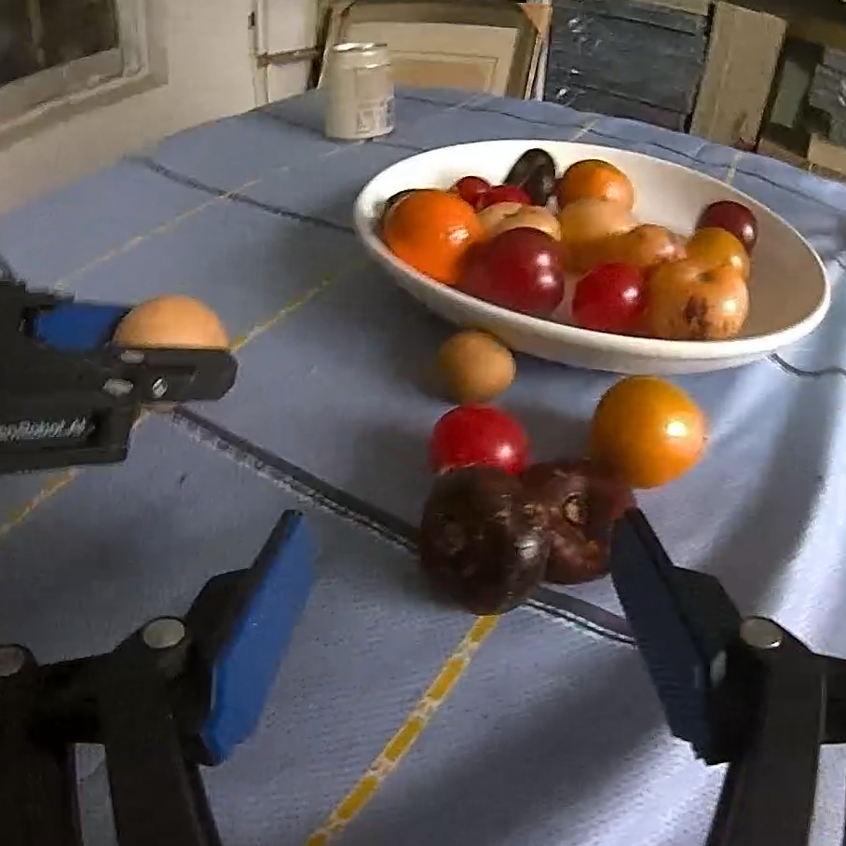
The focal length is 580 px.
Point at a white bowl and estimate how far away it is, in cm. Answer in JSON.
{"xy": [789, 283], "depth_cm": 27.0}
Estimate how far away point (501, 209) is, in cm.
27.5
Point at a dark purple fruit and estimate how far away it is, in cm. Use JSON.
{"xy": [484, 544], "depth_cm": 13.9}
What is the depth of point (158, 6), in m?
1.03
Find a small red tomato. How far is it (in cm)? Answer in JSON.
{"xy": [473, 434], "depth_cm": 17.2}
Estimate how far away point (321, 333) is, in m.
0.25
